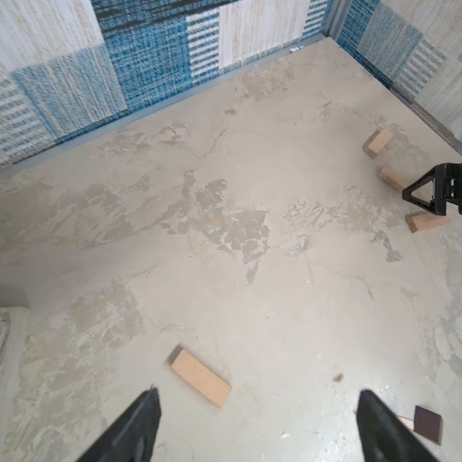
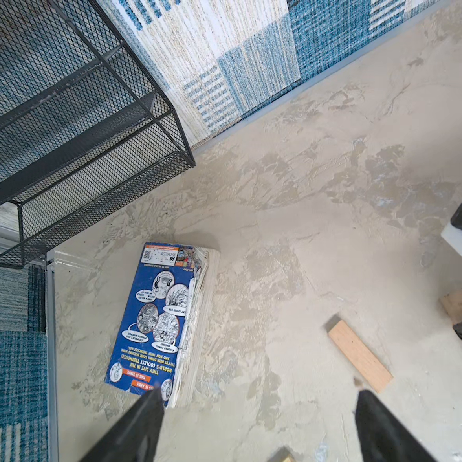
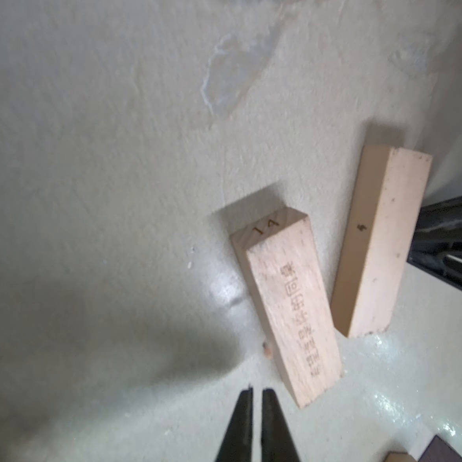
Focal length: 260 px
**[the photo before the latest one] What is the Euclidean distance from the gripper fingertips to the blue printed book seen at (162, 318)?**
0.317m

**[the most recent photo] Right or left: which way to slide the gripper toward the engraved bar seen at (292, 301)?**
Right

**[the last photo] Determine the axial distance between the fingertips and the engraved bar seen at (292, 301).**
0.011m

